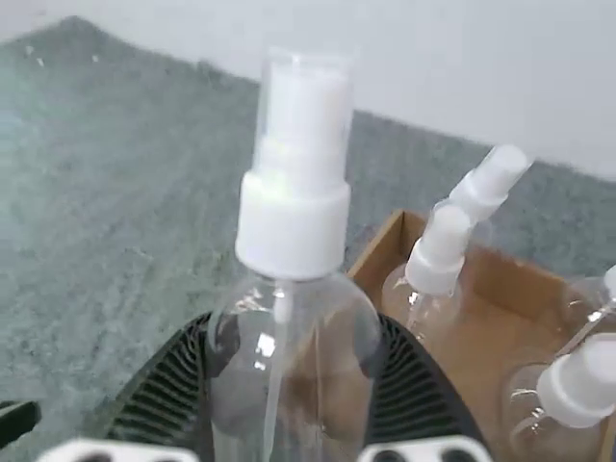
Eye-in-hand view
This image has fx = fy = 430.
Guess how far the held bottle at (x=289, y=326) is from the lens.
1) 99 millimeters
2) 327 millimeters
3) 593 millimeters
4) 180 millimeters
1) 99 millimeters
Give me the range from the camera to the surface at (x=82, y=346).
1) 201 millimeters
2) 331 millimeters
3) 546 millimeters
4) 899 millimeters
2) 331 millimeters
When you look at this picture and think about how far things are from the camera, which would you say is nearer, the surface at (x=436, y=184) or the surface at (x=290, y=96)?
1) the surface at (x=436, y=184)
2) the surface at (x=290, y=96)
2) the surface at (x=290, y=96)
